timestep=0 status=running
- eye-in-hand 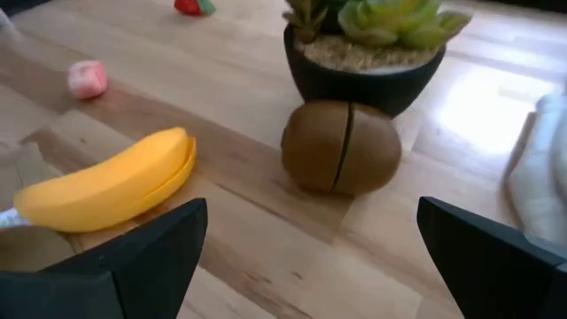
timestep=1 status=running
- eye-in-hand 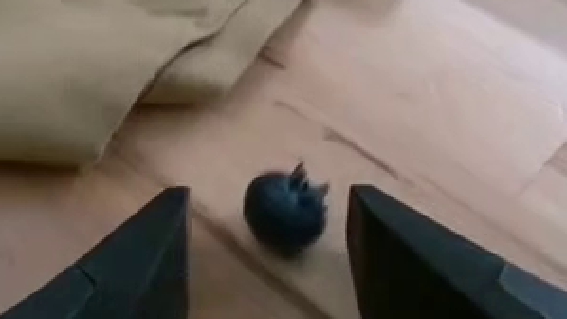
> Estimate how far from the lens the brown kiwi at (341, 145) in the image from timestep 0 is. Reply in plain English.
It's roughly 14 cm from the lens.
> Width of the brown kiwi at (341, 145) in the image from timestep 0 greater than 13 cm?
No.
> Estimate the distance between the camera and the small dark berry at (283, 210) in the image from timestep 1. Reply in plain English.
Its depth is about 11 cm.
